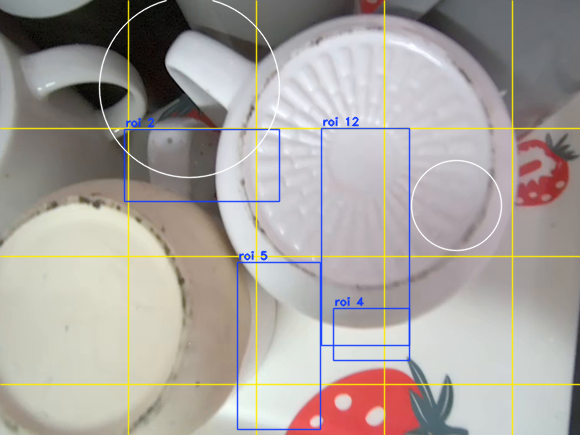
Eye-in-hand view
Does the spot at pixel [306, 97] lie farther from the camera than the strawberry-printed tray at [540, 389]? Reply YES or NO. NO
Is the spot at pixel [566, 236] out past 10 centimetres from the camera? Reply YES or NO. YES
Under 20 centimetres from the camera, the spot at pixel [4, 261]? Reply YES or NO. YES
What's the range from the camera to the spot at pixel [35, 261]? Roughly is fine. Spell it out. twelve centimetres
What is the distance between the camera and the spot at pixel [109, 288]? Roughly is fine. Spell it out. eleven centimetres
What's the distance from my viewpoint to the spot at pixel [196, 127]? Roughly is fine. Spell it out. sixteen centimetres
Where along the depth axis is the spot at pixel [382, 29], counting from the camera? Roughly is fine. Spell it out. twelve centimetres
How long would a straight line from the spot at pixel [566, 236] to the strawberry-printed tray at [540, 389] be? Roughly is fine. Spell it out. seven centimetres
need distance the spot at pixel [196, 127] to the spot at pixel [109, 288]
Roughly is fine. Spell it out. seven centimetres
